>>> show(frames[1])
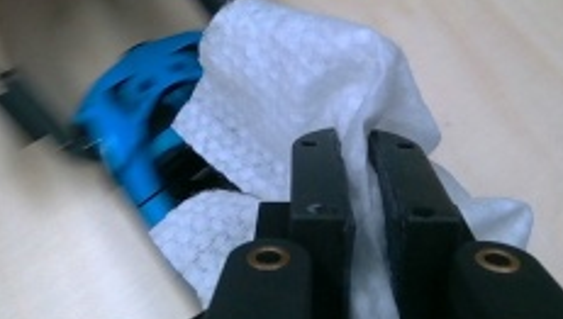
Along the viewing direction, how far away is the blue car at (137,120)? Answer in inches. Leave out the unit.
6.8
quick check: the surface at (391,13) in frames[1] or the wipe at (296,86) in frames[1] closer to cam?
wipe at (296,86) in frames[1]
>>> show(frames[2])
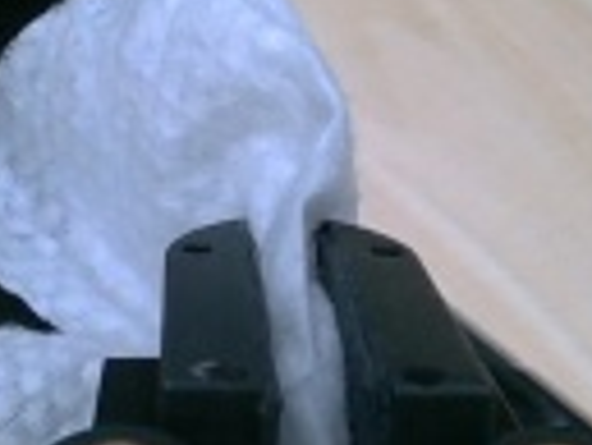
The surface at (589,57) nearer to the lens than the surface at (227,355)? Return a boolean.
False
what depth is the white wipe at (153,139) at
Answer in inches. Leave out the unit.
3.5
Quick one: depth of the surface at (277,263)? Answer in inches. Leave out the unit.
3.6
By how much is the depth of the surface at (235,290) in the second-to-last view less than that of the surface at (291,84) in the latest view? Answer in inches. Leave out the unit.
1.2
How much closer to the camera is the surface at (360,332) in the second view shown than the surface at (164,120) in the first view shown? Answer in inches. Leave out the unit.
3.7
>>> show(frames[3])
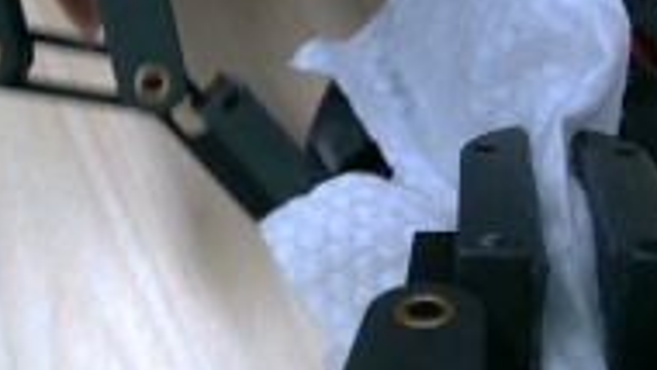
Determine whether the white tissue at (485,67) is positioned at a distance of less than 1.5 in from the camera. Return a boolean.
False
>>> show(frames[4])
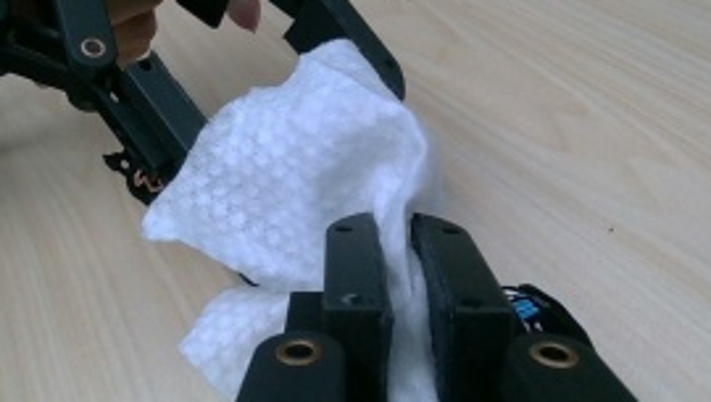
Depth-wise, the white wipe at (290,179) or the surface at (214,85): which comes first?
white wipe at (290,179)
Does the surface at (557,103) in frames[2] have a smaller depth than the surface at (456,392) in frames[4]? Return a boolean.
False
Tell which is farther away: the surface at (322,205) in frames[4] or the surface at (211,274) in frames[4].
surface at (211,274) in frames[4]
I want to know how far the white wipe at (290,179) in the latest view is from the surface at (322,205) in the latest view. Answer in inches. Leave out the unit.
0.3
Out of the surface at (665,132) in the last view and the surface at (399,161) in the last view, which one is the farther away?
surface at (665,132) in the last view
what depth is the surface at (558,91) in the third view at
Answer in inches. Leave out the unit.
3.3
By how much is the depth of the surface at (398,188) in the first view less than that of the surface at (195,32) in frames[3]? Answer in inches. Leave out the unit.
4.1
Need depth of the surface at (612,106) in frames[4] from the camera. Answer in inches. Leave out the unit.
9.4
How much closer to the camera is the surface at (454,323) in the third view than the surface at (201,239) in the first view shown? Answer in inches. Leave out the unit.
2.2
